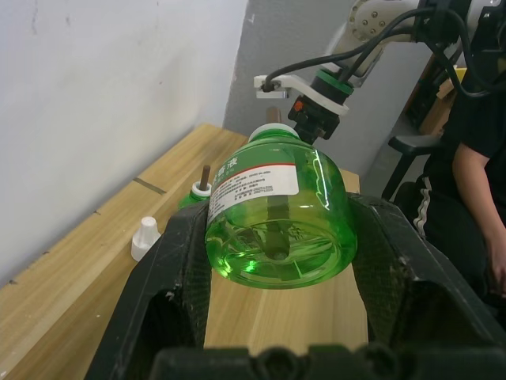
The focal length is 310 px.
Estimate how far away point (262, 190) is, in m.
0.080
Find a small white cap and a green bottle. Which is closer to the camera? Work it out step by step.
Small white cap: pixel (146, 235), depth ≈ 27.6 cm
Green bottle: pixel (280, 233), depth ≈ 8.1 cm
Depths: 8.1 < 27.6
Answer: green bottle
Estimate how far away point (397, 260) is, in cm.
6.3
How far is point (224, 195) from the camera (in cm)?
8.5
